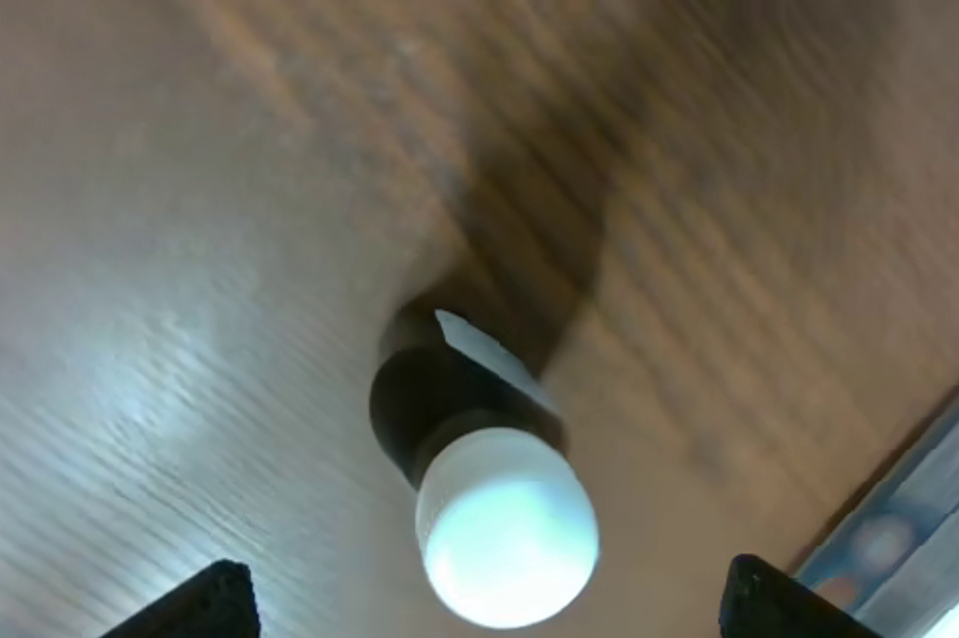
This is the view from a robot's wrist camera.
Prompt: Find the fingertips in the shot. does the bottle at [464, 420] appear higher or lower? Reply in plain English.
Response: The bottle at [464, 420] is higher in the shot.

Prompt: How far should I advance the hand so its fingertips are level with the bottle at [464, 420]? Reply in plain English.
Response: Counting only the direction the gripper points, the bottle at [464, 420] is ahead of the jaw tips by 4.1 centimeters.

